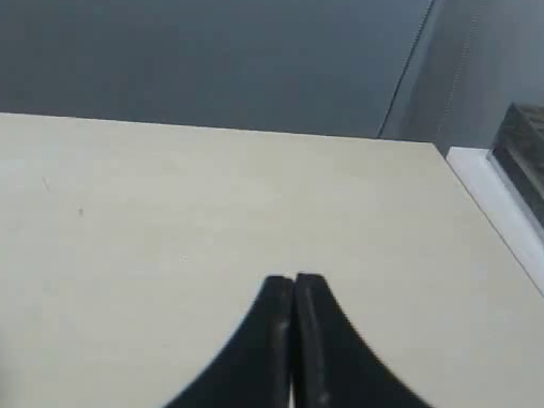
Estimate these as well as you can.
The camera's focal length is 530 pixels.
depth of the spot at (218, 210) - 54.3 cm
the spot at (357, 363) observed depth - 8.1 cm
camera range to the spot at (137, 325) - 42.1 cm
the spot at (266, 95) distance from lens - 82.0 cm
